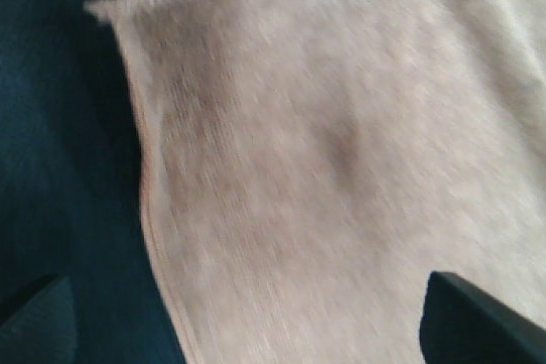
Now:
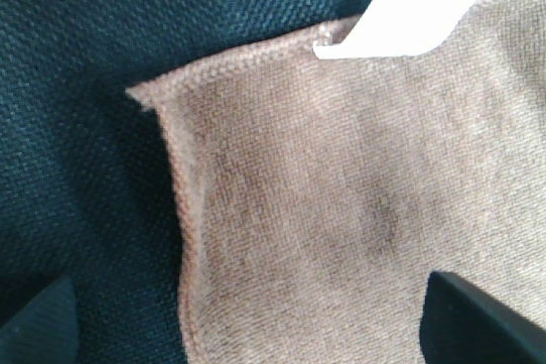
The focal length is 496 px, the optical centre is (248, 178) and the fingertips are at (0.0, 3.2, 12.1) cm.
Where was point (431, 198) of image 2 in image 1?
[369, 122]
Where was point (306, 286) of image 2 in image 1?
[258, 202]
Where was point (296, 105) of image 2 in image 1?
[245, 33]
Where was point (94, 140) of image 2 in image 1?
[59, 61]
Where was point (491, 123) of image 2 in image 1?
[423, 55]
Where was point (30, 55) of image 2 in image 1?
out of view
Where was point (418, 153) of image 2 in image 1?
[357, 81]
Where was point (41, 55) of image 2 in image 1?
out of view
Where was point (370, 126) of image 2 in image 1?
[313, 55]
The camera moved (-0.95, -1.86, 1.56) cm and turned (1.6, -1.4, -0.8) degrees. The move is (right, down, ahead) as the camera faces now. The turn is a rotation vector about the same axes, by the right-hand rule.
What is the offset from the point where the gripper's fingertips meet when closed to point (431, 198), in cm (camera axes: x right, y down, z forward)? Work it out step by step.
In image 1: (369, 122)
Lens distortion: small
With the camera's turn undone = (369, 122) rotated by (-1.6, 1.4, 0.8) degrees = (382, 137)
Parallax in y = 137 - 198 = -61 px
Pixels from centre = 137 - 178 = -41 px
Depth = (focal length × move down - pixels from centre × move ahead) / parallax = (496 × (-1.86) - (-41) × 1.56) / (-61) = (-922.56 - (-63.96)) / (-61) = -858.6 / (-61) = 14.1 cm
Right of the camera = (x - centre x) × depth / focal length = (431 - 248) × 14.1 / 496 = 5.2 cm
Down from the camera = (y - centre y) × depth / focal length = (198 - 178) × 14.1 / 496 = 0.6 cm
From the fingertips = (right, down, depth) - fingertips = (5.2, 0.6, 14.1) - (0.0, 3.2, 12.1) = (5.2, -2.6, 2.0) cm
Would closing now pinch that exact spot? no
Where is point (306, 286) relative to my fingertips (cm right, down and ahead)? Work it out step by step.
In image 1: (258, 202)
Lens distortion: small
With the camera's turn undone = (258, 202) rotated by (-1.6, 1.4, 0.8) degrees = (270, 216)
Parallax in y = 216 - 286 = -70 px
Pixels from centre = 216 - 178 = 38 px
Depth = (focal length × move down - pixels from centre × move ahead) / parallax = (496 × (-1.86) - 38 × 1.56) / (-70) = (-922.56 - 59.28) / (-70) = -981.84 / (-70) = 14.0 cm
Right of the camera = (x - centre x) × depth / focal length = (306 - 248) × 14.0 / 496 = 1.6 cm
Down from the camera = (y - centre y) × depth / focal length = (286 - 178) × 14.0 / 496 = 3.0 cm
From the fingertips = (right, down, depth) - fingertips = (1.6, 3.0, 14.0) - (0.0, 3.2, 12.1) = (1.6, -0.2, 1.9) cm
Would closing now pinch that exact spot? no
